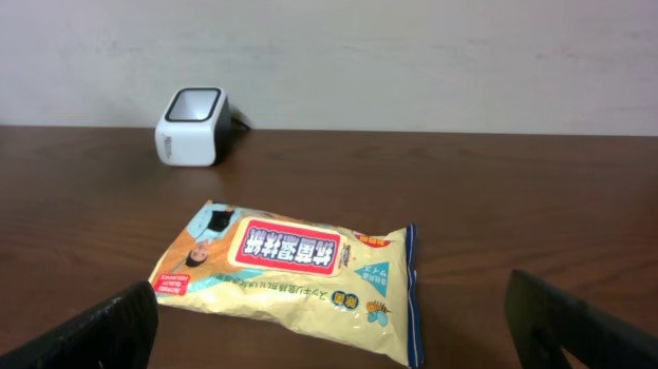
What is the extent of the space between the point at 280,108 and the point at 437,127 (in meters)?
0.27

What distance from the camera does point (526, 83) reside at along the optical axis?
536mm

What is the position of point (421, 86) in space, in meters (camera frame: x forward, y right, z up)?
(0.550, 0.149, 0.157)

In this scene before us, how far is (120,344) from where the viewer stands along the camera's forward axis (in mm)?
79

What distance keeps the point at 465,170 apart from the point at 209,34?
43.7cm

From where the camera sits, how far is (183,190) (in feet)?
1.47

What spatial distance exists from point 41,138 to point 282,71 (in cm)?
44.8

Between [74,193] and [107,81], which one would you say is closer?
[74,193]

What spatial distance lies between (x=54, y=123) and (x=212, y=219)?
556 millimetres

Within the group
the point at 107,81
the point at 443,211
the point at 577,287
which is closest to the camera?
the point at 577,287

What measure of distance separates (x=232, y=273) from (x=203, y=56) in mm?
417

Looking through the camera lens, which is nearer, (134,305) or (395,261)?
(134,305)

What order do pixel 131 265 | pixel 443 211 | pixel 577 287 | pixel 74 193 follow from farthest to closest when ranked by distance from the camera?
pixel 74 193 → pixel 443 211 → pixel 131 265 → pixel 577 287

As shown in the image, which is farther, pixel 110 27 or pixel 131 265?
pixel 110 27

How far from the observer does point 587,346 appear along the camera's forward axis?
0.07 m

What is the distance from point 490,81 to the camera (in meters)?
0.54

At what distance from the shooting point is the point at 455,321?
0.898ft

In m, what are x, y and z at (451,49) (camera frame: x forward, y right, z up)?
(0.516, 0.185, 0.205)

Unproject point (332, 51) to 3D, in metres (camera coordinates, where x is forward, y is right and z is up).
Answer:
(0.530, 0.005, 0.208)

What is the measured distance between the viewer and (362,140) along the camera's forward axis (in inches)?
22.10

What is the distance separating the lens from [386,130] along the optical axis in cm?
59.4

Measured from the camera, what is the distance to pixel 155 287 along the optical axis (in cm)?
26.2

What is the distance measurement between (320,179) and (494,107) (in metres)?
0.32
